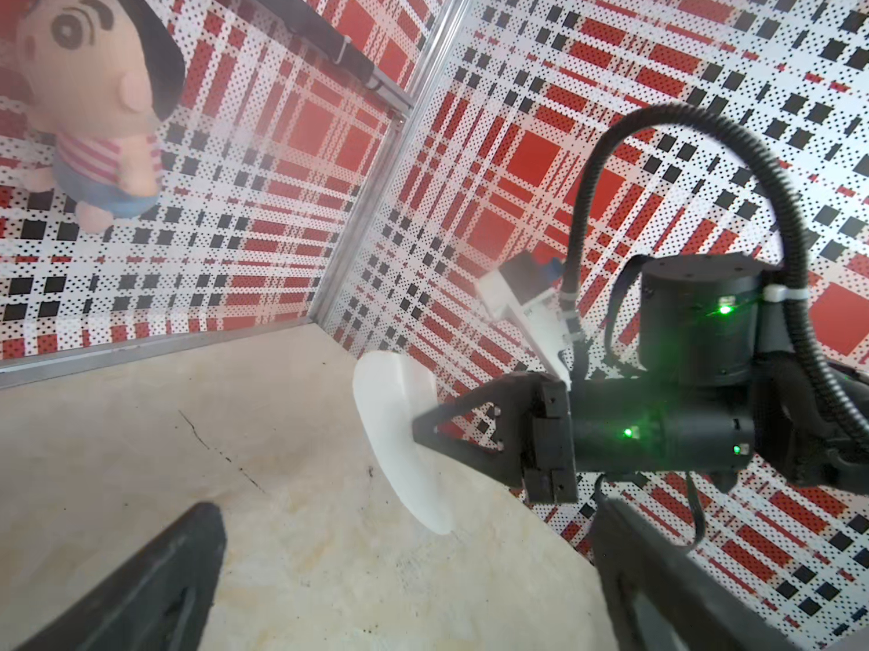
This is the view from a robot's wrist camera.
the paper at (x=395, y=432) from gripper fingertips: 0.177 m
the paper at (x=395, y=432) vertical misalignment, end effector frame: down by 0.110 m
